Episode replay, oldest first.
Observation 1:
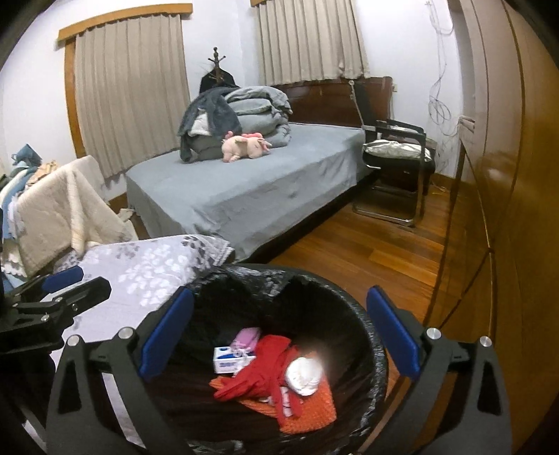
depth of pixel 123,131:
185.4 centimetres.
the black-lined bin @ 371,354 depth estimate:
22.1 centimetres.
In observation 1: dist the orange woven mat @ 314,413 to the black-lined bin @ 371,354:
12.8 centimetres.
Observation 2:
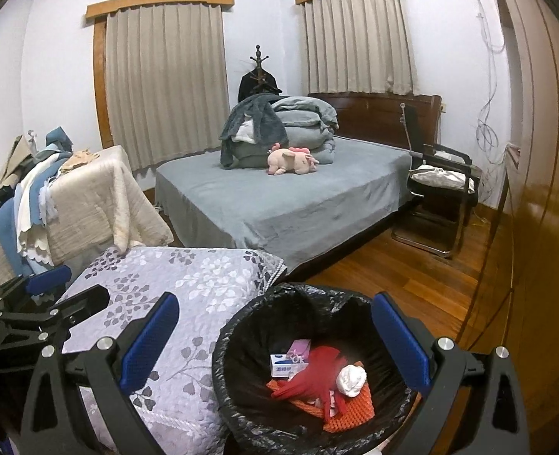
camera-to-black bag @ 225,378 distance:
29.2 centimetres.
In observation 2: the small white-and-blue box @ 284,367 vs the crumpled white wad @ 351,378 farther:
The small white-and-blue box.
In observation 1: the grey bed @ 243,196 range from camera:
89.8 centimetres.
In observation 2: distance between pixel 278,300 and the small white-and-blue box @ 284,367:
14.0 centimetres.
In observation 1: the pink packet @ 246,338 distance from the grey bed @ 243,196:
63.9 centimetres.
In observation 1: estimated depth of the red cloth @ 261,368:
28.8 centimetres.
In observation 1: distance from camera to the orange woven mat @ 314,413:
22.4 centimetres.
